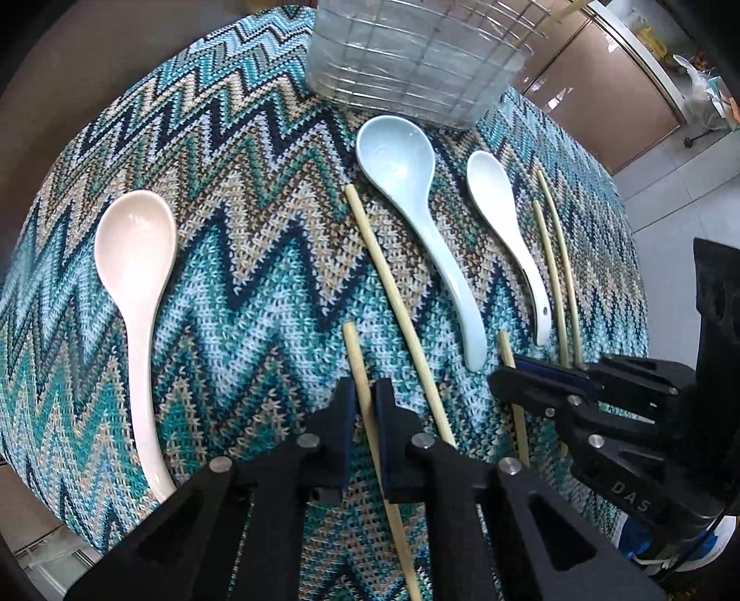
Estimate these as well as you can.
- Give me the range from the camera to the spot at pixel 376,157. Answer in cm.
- Somewhere near 13.2 centimeters.
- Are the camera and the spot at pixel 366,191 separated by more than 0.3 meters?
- no
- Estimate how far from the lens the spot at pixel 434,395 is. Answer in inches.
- It's 4.8 inches away.
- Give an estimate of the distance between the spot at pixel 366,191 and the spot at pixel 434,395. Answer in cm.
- It's about 10.8 centimeters.
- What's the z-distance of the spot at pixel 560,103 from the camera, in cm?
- It's roughly 60.2 centimeters from the lens.
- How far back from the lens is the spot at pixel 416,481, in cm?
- The spot at pixel 416,481 sits about 6.5 centimeters away.
